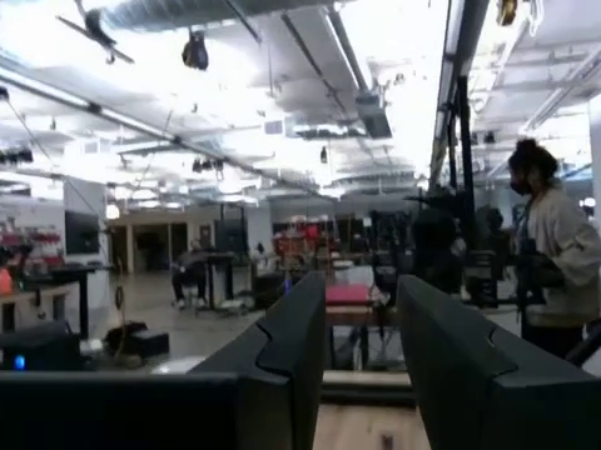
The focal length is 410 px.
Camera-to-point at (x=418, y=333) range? Depth: 0.09 m.
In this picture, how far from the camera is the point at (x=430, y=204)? Looks like 0.64 m.
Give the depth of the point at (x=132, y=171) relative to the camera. It's 5.11 m away.
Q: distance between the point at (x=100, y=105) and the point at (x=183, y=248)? They're about 1.78 m apart.
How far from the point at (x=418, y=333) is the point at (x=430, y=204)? Approximately 0.59 m.
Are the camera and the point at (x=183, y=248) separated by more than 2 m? Yes
